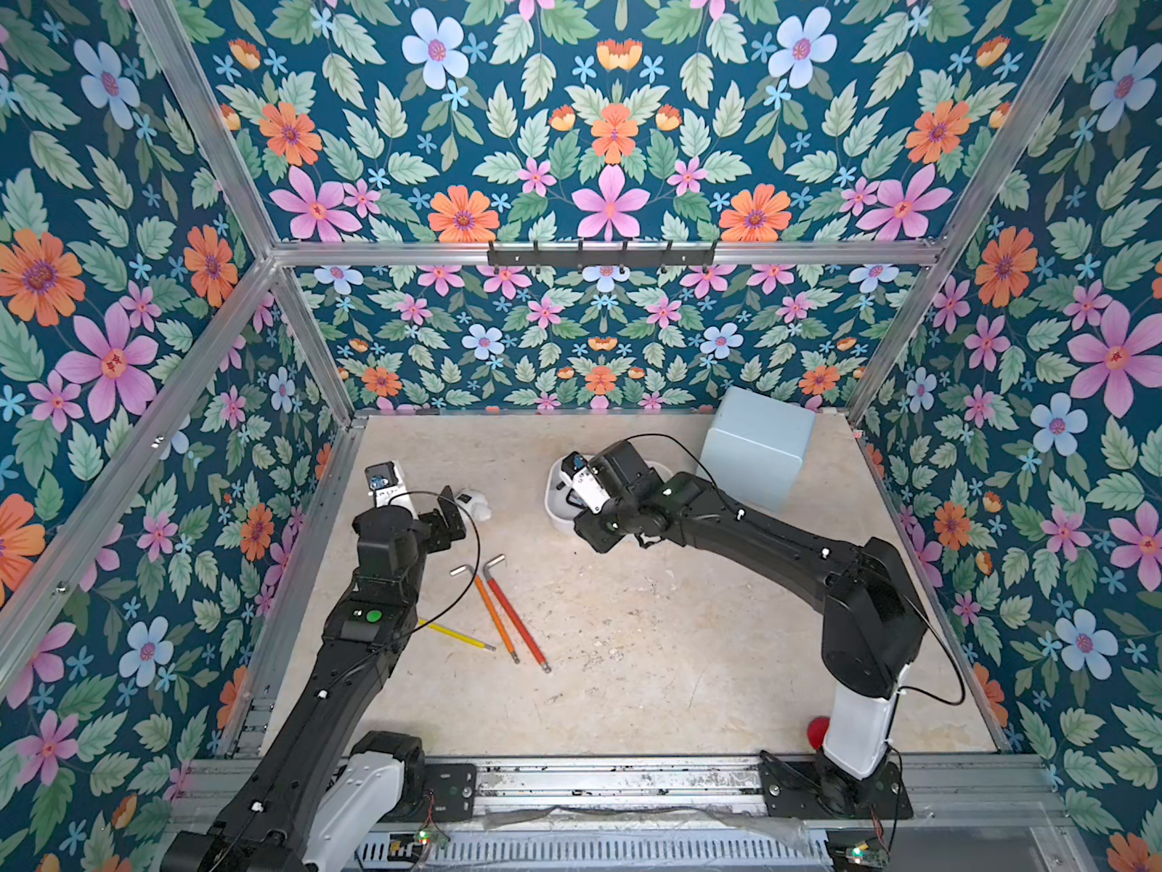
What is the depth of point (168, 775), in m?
0.741
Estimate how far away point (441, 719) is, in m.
0.822
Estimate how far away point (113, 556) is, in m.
0.662
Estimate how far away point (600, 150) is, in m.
0.828
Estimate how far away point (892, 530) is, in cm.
103.4
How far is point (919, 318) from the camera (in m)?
1.040
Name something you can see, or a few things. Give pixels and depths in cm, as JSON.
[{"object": "red hex key", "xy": [487, 568], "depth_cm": 97.7}, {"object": "black hook rail", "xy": [537, 259], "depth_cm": 94.0}, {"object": "orange hex key", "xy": [493, 610], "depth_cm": 92.7}, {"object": "yellow hex key", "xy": [458, 637], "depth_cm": 89.8}, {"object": "small white figurine", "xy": [478, 508], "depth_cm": 101.8}]
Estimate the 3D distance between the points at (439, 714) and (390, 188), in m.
0.845
